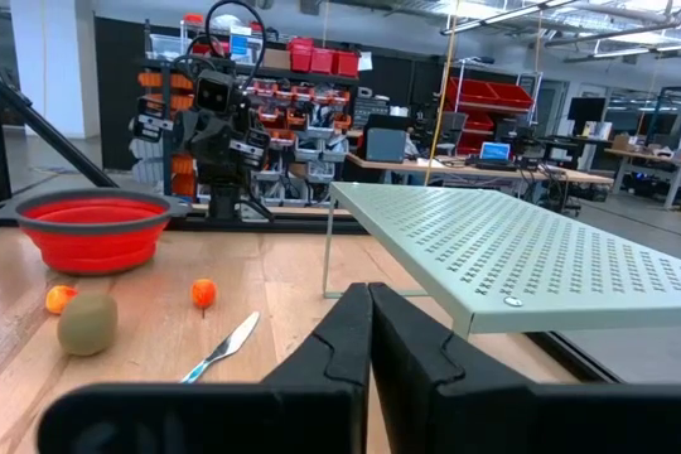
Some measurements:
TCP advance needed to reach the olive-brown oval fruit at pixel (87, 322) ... 21.4 cm.
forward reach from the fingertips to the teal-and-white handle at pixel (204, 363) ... 21.2 cm.
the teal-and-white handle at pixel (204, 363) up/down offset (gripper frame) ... 19.5 cm down.
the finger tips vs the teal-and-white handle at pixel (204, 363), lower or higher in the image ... Higher.
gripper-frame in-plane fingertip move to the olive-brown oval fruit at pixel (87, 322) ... 22.7 cm left / 15.1 cm down.
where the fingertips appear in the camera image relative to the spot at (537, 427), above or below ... Above.
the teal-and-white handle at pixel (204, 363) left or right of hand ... Left.
